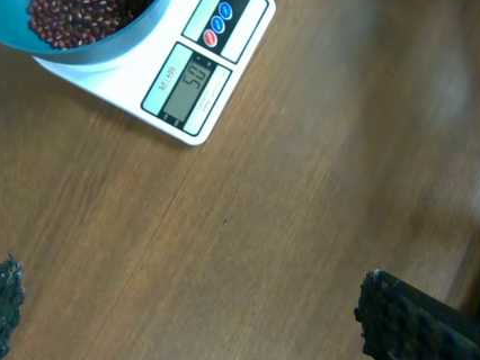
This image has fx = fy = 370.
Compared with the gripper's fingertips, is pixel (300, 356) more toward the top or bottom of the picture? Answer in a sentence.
Pixel (300, 356) is closer to the bottom edge than the gripper's fingertips.
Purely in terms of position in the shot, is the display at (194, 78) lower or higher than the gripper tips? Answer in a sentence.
In the shot, the display at (194, 78) appears higher than the gripper tips.
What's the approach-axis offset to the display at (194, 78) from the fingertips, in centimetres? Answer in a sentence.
The display at (194, 78) lies ahead of the gripper tips, along the gripper axis, by 24.4 cm.
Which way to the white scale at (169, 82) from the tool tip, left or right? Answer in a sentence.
For alignment with the white scale at (169, 82), the direction of travel is left.
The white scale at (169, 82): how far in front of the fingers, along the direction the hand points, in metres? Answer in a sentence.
In the gripper's forward direction, the gap from the tips to the white scale at (169, 82) measures 0.241 m.
